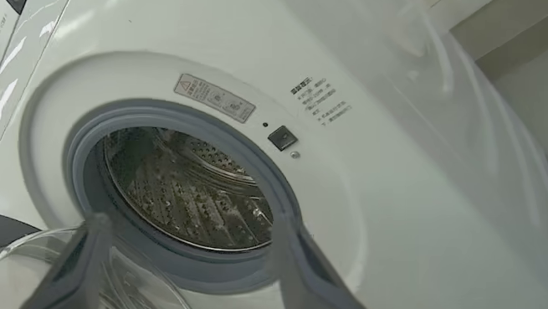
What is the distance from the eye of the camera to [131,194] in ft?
2.095

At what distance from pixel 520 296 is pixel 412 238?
0.120 metres

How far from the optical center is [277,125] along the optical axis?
1.316 ft

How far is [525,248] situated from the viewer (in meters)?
0.445

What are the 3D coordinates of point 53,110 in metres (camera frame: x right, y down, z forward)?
(-0.250, -0.051, 0.436)

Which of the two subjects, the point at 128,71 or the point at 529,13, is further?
the point at 529,13

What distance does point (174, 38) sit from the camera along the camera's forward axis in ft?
1.141

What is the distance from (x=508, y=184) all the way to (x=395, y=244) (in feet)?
0.512

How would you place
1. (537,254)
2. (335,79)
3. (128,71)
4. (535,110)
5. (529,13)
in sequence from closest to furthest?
(335,79) → (128,71) → (537,254) → (535,110) → (529,13)

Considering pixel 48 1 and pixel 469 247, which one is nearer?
pixel 48 1

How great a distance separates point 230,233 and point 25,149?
0.340 m

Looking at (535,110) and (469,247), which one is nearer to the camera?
(469,247)

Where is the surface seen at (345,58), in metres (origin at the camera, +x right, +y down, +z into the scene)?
(0.054, -0.077, 0.352)

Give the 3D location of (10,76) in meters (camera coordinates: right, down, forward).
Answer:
(-0.299, -0.091, 0.425)

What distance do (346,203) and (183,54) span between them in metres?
0.217

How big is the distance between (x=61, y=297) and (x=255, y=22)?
288mm

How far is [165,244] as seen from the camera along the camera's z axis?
0.632 metres

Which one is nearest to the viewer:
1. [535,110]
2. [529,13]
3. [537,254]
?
[537,254]

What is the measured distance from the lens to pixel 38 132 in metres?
0.462

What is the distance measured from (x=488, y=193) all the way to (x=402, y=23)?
8.29 inches

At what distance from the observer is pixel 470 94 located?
1.934ft

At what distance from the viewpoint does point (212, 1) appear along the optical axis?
32.3 centimetres

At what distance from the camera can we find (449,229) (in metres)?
0.418
